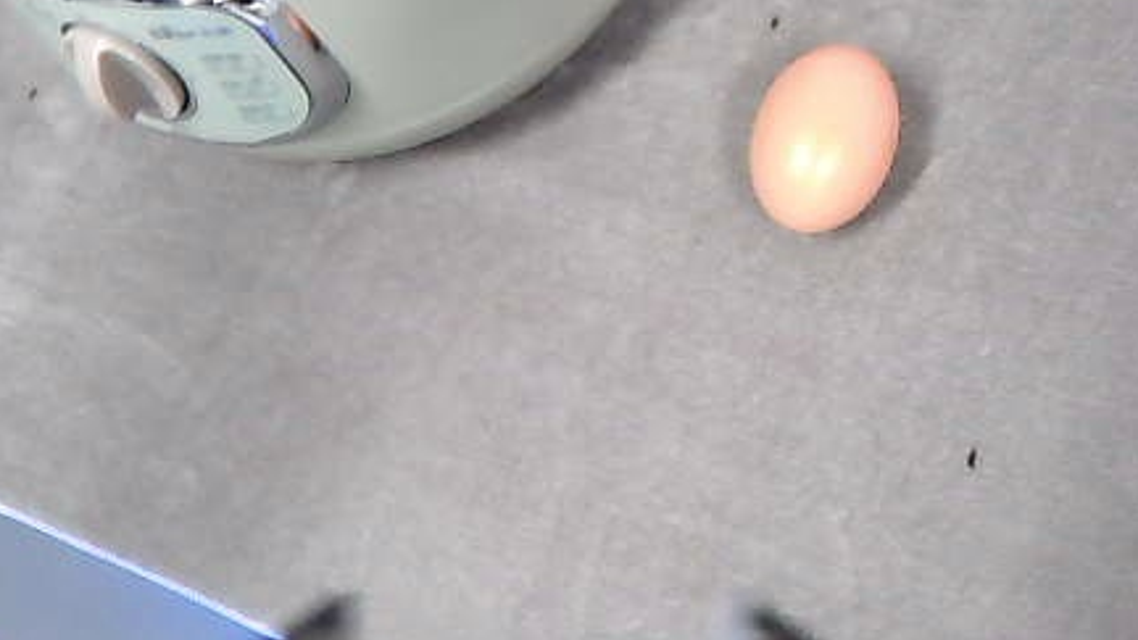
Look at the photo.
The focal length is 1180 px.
Operator: narrower than 8.2 cm, the egg?
(1) Yes
(2) No
Robot: 1
Operator: What's the distance to the egg from the camera position?
(1) 19.3 cm
(2) 35.1 cm
Robot: 2
Operator: What is the distance between the egg at x=828, y=119 and the knob at x=127, y=80, measured point to point?
(1) 10.5 cm
(2) 21.0 cm
Robot: 2
